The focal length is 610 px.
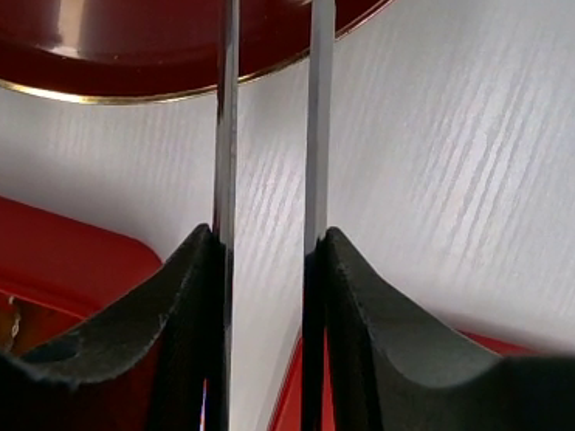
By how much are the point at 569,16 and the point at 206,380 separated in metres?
0.184

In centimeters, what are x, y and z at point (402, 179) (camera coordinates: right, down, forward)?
(4.6, -1.5, 24.2)

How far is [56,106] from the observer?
24.3 cm

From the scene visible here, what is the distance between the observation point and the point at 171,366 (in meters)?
0.079

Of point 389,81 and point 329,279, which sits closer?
point 329,279

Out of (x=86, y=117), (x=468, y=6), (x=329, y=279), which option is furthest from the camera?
(x=86, y=117)

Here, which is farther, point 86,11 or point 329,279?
point 86,11

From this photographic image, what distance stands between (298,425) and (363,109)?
0.148 meters

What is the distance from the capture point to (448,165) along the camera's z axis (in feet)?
0.783

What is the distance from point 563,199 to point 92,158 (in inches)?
7.53

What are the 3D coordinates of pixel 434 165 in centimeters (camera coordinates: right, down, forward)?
(5.8, -2.0, 23.9)

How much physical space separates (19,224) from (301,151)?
0.118 m

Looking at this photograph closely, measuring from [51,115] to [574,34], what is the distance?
20.5 centimetres

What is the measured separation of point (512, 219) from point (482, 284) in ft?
0.101

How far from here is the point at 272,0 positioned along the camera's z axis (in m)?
0.215

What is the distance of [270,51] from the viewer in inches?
8.25

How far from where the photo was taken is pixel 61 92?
215mm

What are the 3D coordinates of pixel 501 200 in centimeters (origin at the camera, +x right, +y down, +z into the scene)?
(8.5, -0.6, 24.2)

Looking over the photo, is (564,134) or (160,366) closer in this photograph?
(160,366)

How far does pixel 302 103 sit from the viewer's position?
0.234 m

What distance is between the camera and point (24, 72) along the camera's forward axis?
220 millimetres

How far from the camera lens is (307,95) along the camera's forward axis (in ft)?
0.757

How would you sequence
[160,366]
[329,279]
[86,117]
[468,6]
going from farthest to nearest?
[86,117] → [468,6] → [329,279] → [160,366]
